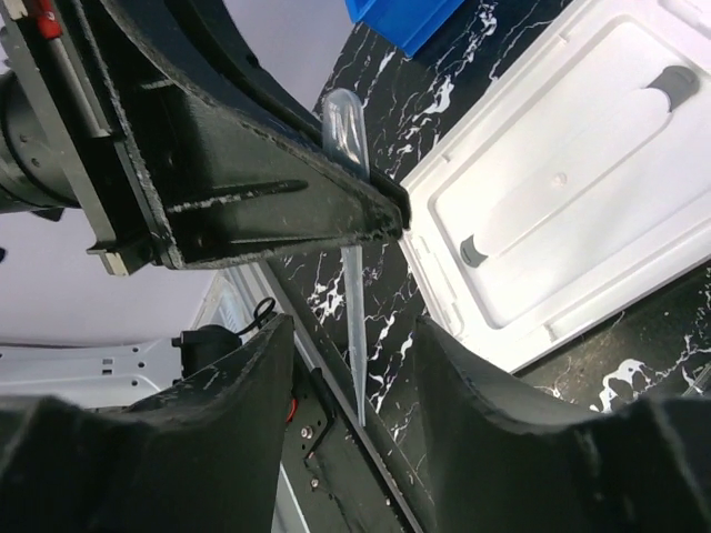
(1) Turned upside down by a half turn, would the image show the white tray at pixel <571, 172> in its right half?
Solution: no
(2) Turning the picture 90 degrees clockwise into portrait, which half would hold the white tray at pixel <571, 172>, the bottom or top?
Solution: bottom
